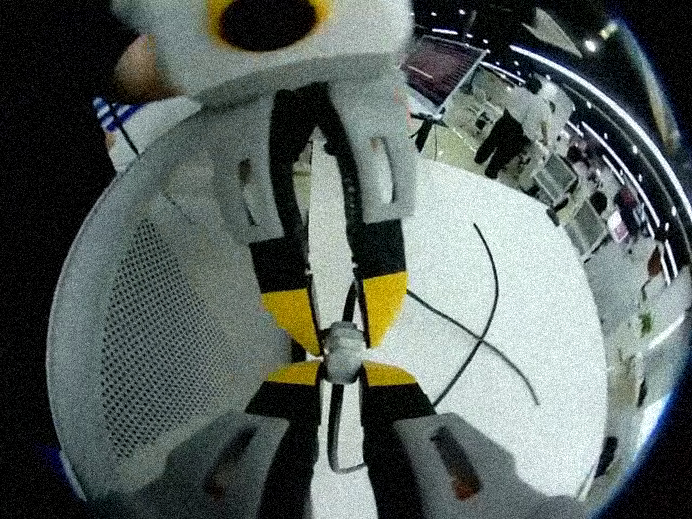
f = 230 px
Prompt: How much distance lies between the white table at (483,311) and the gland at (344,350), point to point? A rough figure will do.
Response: About 35 centimeters, straight-line.

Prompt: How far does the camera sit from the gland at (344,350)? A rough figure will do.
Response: The gland at (344,350) sits about 11 centimeters away.

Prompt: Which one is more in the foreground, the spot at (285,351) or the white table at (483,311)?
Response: Closer: the spot at (285,351)

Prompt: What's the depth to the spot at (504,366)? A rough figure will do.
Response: Depth: 30 centimeters.

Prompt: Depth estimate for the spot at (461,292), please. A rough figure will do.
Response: Approximately 36 centimeters.

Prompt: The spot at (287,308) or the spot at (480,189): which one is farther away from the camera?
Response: The spot at (480,189) is the farther one.

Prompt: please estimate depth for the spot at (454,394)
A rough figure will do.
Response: It's 27 centimeters away.

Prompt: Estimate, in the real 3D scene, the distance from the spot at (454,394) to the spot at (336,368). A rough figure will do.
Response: Around 27 centimeters.

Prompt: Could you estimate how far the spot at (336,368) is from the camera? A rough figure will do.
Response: Around 10 centimeters.

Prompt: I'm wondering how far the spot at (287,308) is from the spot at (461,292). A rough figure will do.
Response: Roughly 35 centimeters in a straight line.

